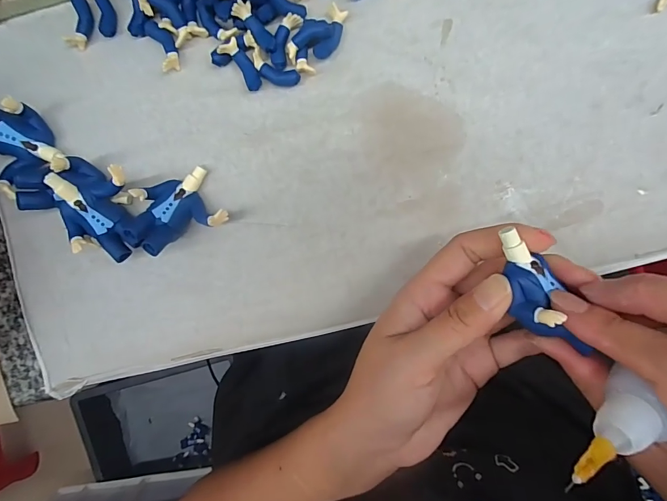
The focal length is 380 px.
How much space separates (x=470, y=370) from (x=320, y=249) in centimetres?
10.4

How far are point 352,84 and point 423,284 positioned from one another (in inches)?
4.89

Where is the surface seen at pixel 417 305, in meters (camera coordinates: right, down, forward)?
(0.040, 0.026, 0.181)

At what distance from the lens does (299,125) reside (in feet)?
0.74

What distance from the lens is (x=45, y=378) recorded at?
23.7 centimetres

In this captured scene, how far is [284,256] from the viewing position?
230 mm

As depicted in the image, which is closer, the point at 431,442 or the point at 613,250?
the point at 431,442

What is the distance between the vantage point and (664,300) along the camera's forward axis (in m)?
0.13

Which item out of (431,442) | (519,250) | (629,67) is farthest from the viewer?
(629,67)

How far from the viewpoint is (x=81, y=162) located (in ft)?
0.71

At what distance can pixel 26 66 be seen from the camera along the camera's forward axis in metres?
0.23

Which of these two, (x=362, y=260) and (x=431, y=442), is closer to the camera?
(x=431, y=442)

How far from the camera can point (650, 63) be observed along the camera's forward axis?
0.709 feet

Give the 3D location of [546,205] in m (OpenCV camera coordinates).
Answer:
(0.123, -0.026, 0.225)

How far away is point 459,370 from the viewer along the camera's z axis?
0.20m

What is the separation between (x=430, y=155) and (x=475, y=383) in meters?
0.13

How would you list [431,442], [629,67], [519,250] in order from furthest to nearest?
1. [629,67]
2. [431,442]
3. [519,250]

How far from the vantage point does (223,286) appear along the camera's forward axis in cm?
23.4

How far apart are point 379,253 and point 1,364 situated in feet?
0.83

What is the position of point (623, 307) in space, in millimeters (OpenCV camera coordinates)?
(105, 21, 143)

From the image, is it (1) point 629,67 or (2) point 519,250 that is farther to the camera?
(1) point 629,67

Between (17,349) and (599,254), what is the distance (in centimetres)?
36.5

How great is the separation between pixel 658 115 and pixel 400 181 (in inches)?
5.69
